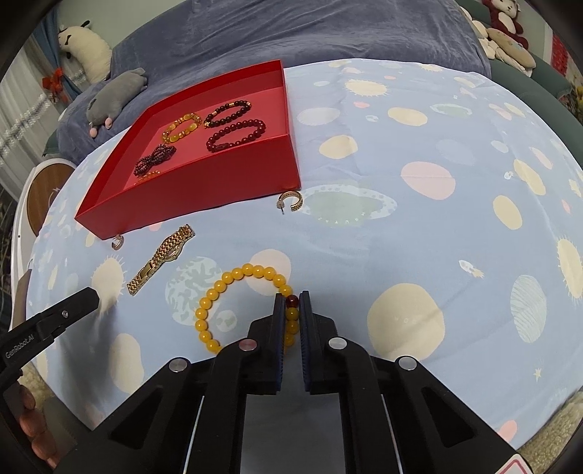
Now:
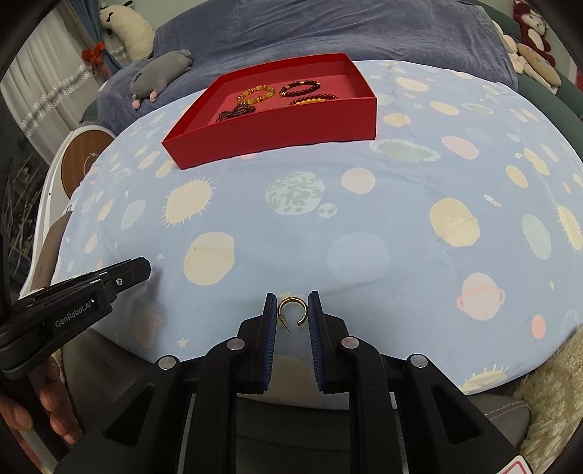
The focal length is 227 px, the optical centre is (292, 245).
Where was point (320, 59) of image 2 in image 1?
[252, 71]
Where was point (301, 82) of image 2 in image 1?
[231, 104]
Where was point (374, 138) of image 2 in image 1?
[298, 187]
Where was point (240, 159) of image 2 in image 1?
[151, 230]
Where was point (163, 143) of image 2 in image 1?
[76, 219]
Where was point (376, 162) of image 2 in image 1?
[297, 232]
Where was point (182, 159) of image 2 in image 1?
[100, 230]
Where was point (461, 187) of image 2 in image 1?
[424, 258]
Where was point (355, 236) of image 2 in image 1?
hidden
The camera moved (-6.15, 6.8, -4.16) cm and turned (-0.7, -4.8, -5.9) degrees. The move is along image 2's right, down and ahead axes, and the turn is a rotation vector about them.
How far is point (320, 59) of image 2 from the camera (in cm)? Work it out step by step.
In image 1: (252, 71)
Lens distortion: too large to triangulate
Depth ≈ 30.1 cm
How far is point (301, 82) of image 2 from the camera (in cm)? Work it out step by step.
In image 1: (231, 104)
Lens distortion: too large to triangulate
Depth ≈ 32.1 cm
